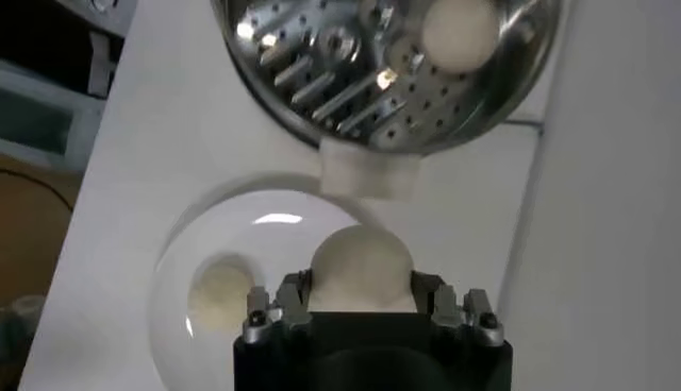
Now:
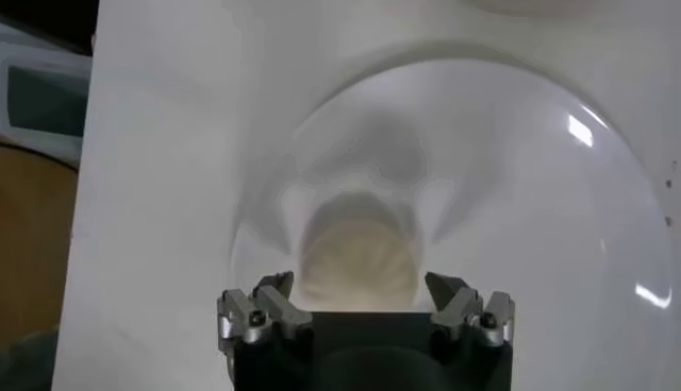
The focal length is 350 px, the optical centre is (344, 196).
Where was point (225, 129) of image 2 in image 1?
[160, 206]
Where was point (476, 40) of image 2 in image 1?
[310, 174]
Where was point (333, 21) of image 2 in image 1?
[231, 155]
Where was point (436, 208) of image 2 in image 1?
[274, 264]
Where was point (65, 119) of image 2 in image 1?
[42, 137]
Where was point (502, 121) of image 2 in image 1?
[313, 223]
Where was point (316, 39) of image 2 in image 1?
[220, 164]
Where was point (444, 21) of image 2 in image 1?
[294, 162]
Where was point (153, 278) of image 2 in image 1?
[105, 285]
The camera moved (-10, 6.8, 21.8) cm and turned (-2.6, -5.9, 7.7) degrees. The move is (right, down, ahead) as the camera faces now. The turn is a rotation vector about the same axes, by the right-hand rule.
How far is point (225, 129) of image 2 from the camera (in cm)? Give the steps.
Same point in image 1: (160, 206)
Lens distortion: small
With the camera's turn undone = (160, 206) rotated by (2.6, 5.9, -7.7) degrees = (206, 211)
Shift in y = 211 - 129 = 82 px
Pixels from centre = 211 - 196 = 15 px
Depth = (focal length × move down - pixels from centre × move ahead) / shift = (350 × 6.8 - 15 × 21.8) / 82 = (2380 - 327) / 82 = 2053 / 82 = 25.0 cm
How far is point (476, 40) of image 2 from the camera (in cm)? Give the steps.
Same point in image 1: (310, 174)
Lens distortion: small
With the camera's turn undone = (310, 174) rotated by (2.6, 5.9, -7.7) degrees = (342, 161)
Shift in x = 342 - 476 = -134 px
Pixels from centre = 342 - 344 = -2 px
Depth = (focal length × move right - pixels from centre × move ahead) / shift = (350 × (-10) - (-2) × 21.8) / (-134) = (-3500 - (-43.6)) / (-134) = -3456.4 / (-134) = 25.8 cm
